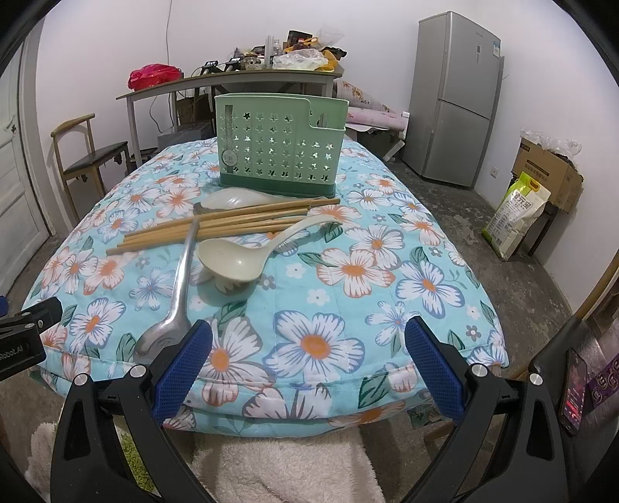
As the crow flies, the surface at column 423, row 385 to the surface at column 393, row 131 is 2.238 m.
From the camera's viewpoint, the farther of the surface at column 333, row 349 and the surface at column 338, row 81 is the surface at column 338, row 81.
Seen from the camera, the surface at column 423, row 385 lies at a depth of 0.138 m.
For the surface at column 264, row 105 versus the surface at column 283, row 301, closer to the camera is the surface at column 283, row 301.
